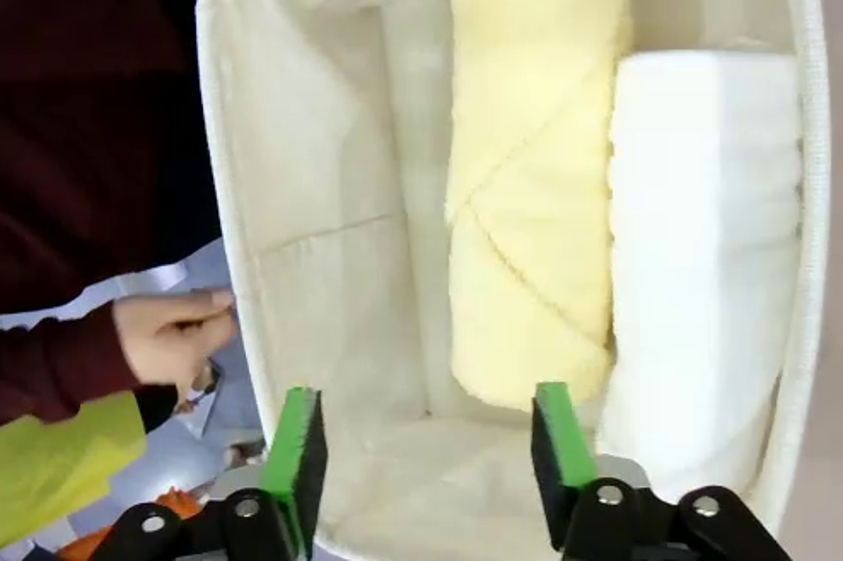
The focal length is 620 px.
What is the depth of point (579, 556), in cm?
8.9
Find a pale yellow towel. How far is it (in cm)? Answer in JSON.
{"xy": [533, 157], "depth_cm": 25.2}
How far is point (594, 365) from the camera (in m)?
0.270
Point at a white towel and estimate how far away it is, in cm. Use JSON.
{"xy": [702, 241], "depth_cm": 21.0}
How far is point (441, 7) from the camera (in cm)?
31.6
